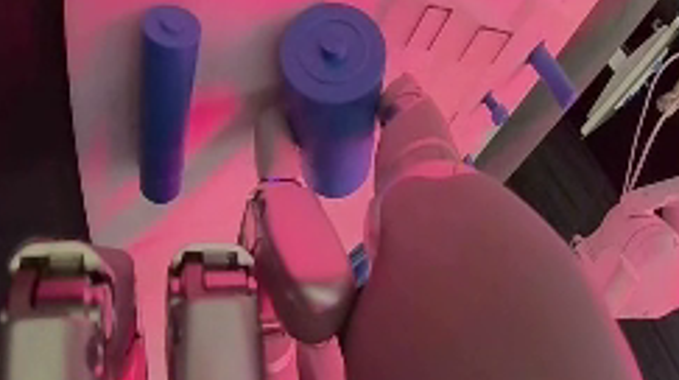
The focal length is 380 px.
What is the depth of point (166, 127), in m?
0.09
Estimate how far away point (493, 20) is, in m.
0.16
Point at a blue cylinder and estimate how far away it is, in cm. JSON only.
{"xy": [171, 37], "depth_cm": 7.8}
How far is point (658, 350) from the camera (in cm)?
165.8
